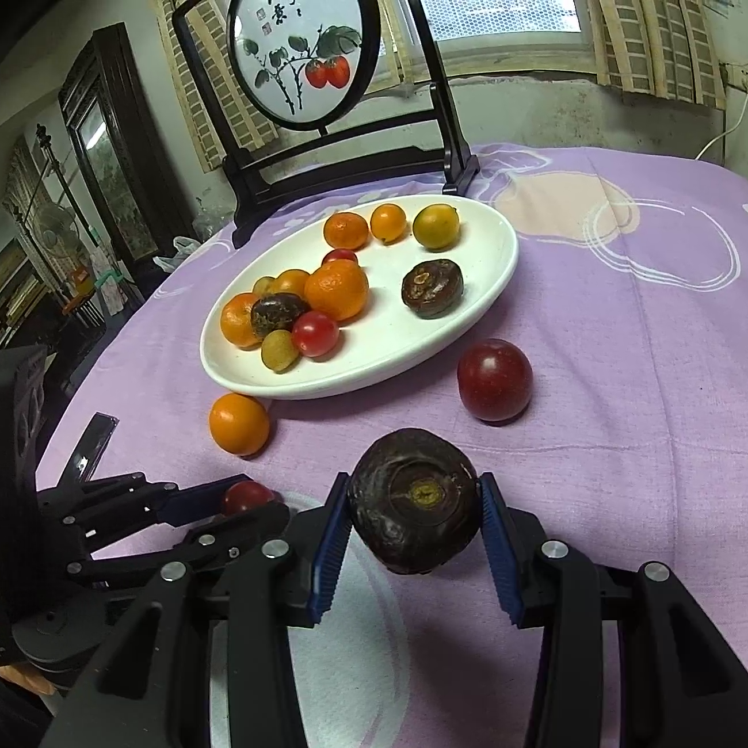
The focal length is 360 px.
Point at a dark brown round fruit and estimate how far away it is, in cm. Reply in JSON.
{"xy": [415, 507], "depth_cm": 10.2}
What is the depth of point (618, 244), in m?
0.234
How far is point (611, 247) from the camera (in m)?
0.235
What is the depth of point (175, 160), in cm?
104.3
